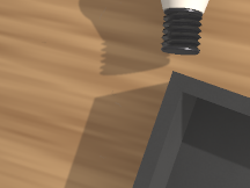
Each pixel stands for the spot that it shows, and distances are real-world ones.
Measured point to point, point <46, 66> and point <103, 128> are 4.4 cm apart.
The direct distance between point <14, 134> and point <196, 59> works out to 10.1 cm.
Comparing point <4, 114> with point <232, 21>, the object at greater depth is point <4, 114>.
